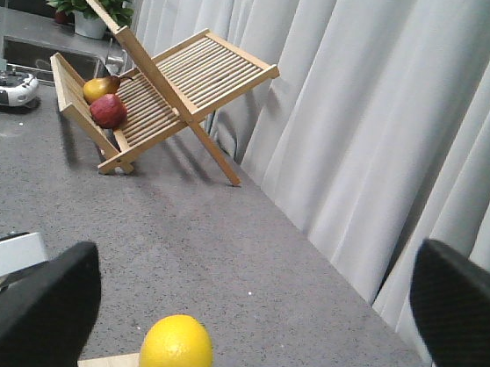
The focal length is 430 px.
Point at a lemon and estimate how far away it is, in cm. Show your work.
Position in the image: (177, 345)
Edges: (142, 344), (211, 344)
Size in pixels = 211 − 142 = 69 px
Physical size ≈ 6.0 cm
Depth = focal length × physical size / size in pixels = 430 × 6.0 / 69 = 37.4 cm
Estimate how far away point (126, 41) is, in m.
0.715
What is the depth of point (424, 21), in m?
0.643
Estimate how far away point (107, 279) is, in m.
0.538
